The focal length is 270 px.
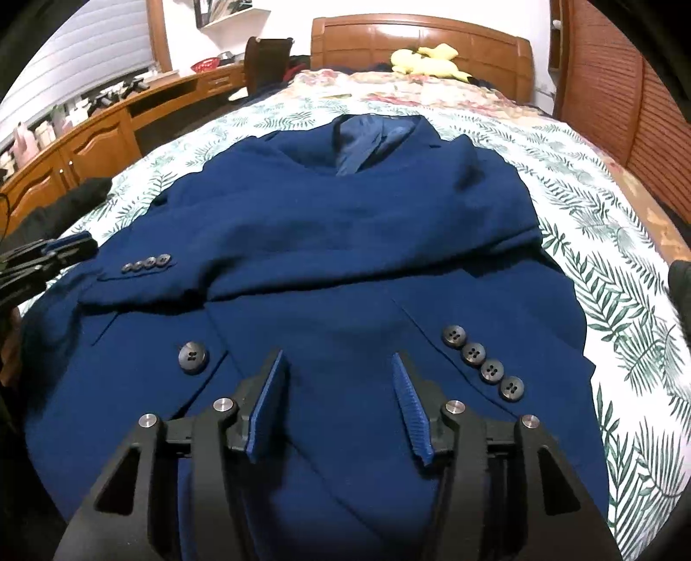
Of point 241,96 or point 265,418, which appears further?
point 241,96

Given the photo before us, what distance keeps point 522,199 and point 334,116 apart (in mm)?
508

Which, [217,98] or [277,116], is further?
[217,98]

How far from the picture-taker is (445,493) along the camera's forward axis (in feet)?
0.142

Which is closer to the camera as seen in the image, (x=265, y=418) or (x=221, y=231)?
(x=265, y=418)

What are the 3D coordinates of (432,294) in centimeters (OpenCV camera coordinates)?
(5.6, 0.5, 15.2)

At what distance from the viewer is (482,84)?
3.273 ft

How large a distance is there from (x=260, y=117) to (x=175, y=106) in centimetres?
91.9

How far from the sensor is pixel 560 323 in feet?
0.387

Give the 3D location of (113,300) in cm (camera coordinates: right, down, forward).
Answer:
(-18.1, 1.1, 15.7)

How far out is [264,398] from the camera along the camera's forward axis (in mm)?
83

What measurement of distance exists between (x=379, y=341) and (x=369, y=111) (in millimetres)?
664

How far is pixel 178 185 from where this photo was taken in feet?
0.940

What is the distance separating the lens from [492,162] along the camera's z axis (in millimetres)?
292

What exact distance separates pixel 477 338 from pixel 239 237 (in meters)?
0.166

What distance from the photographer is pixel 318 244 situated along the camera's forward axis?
0.187 metres

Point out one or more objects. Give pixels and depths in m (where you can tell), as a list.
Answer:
- leaf-print bedspread [613,302]
- yellow soft toy [426,60]
- glossy wooden headboard [419,39]
- long wooden desk [87,133]
- window blind [87,56]
- dark blue woollen suit jacket [345,241]: 0.189 m

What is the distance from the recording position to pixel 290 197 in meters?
0.224
